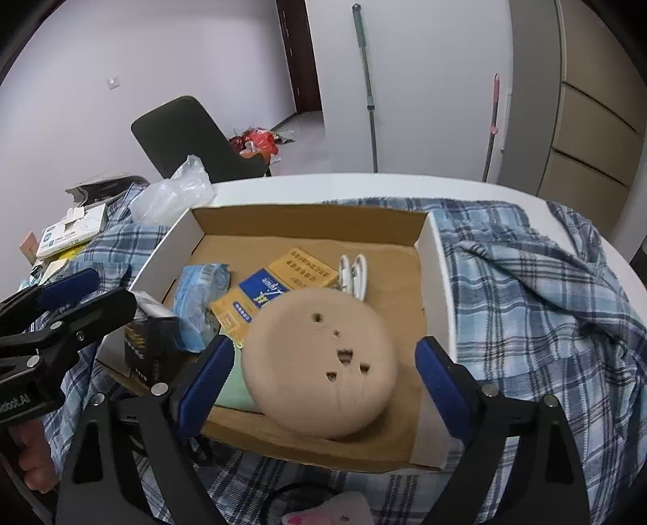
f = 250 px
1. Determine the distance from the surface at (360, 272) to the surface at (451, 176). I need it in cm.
123.6
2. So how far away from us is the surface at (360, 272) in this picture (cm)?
17.4
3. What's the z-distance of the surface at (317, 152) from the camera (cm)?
224.9
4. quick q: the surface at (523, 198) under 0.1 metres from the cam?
no
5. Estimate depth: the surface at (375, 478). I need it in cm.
10.2
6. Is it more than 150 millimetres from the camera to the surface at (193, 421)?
no
